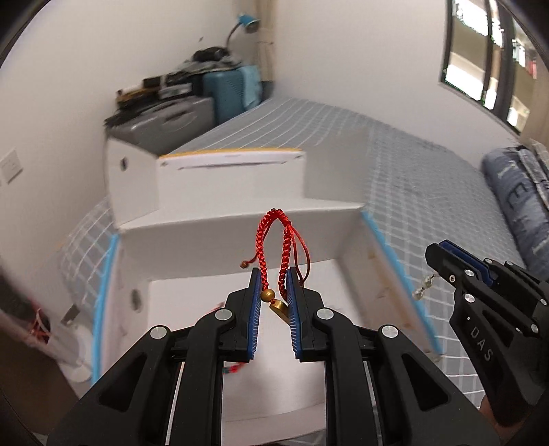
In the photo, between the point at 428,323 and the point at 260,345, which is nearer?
the point at 428,323

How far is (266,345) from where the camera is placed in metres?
0.248

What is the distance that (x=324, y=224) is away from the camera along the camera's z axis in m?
0.288

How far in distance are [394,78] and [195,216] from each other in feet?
4.015

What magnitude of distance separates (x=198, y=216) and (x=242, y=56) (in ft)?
4.087

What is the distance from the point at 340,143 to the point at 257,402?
16.07 inches

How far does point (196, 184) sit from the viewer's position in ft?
1.426

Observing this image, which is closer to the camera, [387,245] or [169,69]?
[387,245]

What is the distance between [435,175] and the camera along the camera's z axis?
2.379 ft

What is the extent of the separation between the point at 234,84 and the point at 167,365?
109.4cm

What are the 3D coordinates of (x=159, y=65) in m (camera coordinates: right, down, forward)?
(-0.524, -0.738, 0.649)

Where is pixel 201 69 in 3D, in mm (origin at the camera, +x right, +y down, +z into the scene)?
(-330, -716, 730)

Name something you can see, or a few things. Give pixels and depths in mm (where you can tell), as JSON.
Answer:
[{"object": "red bracelet", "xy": [278, 240]}, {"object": "white box", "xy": [240, 233], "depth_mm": 264}]

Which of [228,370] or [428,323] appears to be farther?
[228,370]

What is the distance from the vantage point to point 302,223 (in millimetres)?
277

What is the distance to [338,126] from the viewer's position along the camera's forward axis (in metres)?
0.899

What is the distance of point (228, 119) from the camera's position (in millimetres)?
929

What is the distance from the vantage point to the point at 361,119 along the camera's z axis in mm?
965
